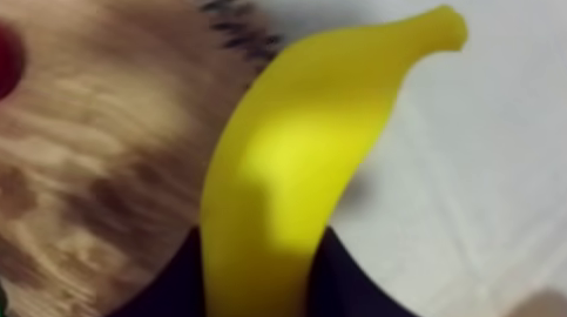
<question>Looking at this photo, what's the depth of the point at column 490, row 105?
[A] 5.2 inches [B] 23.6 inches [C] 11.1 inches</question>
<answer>C</answer>
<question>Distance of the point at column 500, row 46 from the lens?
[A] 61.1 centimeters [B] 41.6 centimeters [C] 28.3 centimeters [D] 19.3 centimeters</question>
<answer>C</answer>
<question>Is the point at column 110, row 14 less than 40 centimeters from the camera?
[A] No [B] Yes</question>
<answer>B</answer>
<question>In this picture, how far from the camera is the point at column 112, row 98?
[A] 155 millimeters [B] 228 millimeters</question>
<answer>B</answer>
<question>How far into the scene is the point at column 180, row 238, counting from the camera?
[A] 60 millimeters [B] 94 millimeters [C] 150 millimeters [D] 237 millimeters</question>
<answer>D</answer>
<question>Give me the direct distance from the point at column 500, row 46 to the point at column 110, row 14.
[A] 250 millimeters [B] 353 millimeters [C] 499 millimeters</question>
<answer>A</answer>
